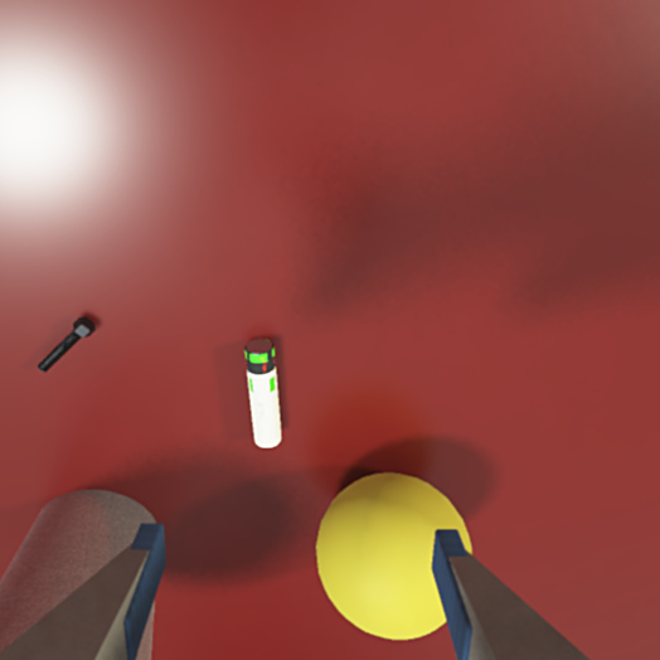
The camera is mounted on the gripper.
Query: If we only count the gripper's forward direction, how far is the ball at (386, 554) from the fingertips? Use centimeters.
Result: 5.5 centimeters
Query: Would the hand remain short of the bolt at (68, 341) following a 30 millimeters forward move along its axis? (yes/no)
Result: Yes
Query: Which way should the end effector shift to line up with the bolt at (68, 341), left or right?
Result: Left
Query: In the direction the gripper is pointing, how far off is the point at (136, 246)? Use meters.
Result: 0.078 meters
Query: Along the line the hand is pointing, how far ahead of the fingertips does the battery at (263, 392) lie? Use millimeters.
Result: 81 millimeters
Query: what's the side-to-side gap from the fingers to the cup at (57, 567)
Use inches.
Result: Left by 3.4 inches
